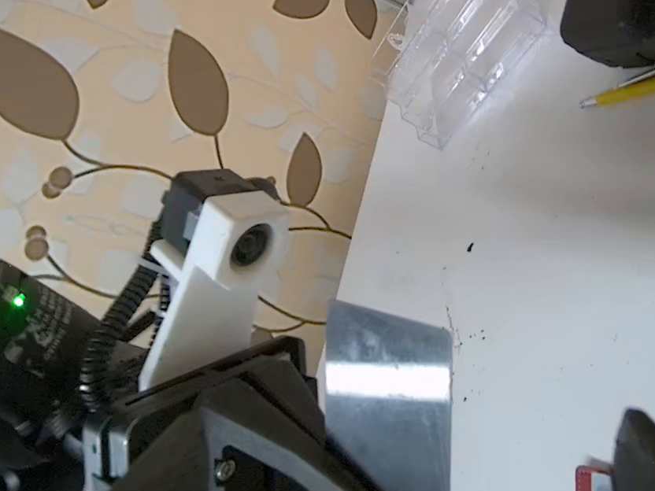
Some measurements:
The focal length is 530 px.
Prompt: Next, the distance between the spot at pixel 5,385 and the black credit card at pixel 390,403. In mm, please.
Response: Best guess: 167 mm.

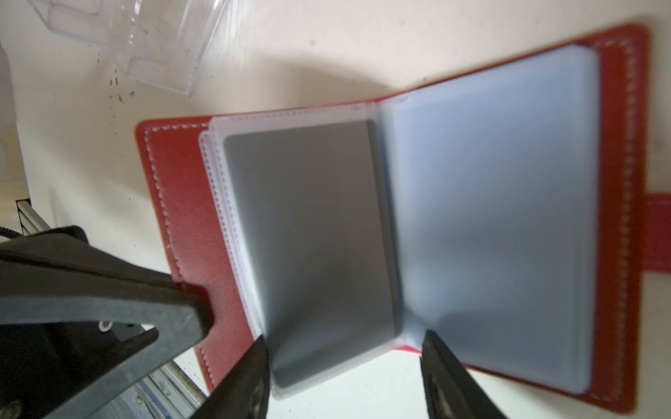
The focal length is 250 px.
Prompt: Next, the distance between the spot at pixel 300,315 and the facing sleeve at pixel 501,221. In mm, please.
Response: Best guess: 77 mm.

